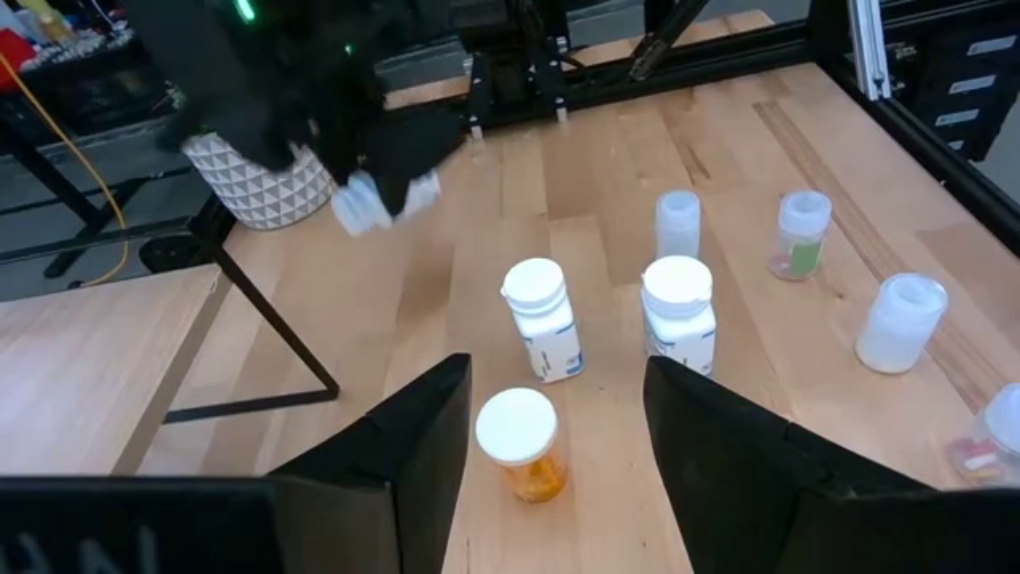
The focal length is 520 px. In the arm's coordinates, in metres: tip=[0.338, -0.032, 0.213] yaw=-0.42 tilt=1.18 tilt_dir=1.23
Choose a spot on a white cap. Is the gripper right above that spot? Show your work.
White cap: at (515, 424)
Spot straight below the gripper: below the picture
Gap right in the picture ≈ -0.041 m
Gap up in the picture ≈ 0.094 m
Picture right, in the arm's axes = (cos(yaw), sin(yaw)) = (cos(-0.42), sin(-0.42)) = (0.913, -0.408)
Picture up, in the arm's axes = (-sin(yaw), cos(yaw)) = (0.408, 0.913)
Move = gap right · picture right + gap up · picture up = -0.041 · (0.913, -0.408) + 0.094 · (0.408, 0.913) = (0.001, 0.103) m
New position = tip + move = (0.338, -0.032) + (0.001, 0.103) = (0.339, 0.071) m
Length of the move = √(0.001² + 0.103²) = 0.103 m
Lined up (within 0.02 m)? 0.103 ≥ 0.02, so no
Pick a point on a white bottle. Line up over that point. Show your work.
White bottle: at (533, 289)
Spot straight below the gripper: below the picture
Gap right in the picture ≈ -0.025 m
Gap up in the picture ≈ 0.175 m
Picture right, in the arm's axes = (cos(yaw), sin(yaw)) = (cos(-0.42), sin(-0.42)) = (0.913, -0.408)
Picture up, in the arm's axes = (-sin(yaw), cos(yaw)) = (0.408, 0.913)
Move = gap right · picture right + gap up · picture up = -0.025 · (0.913, -0.408) + 0.175 · (0.408, 0.913) = (0.049, 0.170) m
New position = tip + move = (0.338, -0.032) + (0.049, 0.170) = (0.387, 0.138) m
Length of the move = √(0.049² + 0.170²) = 0.177 m
Lined up to begin with (within 0.02 m)? 0.177 ≥ 0.02, so no
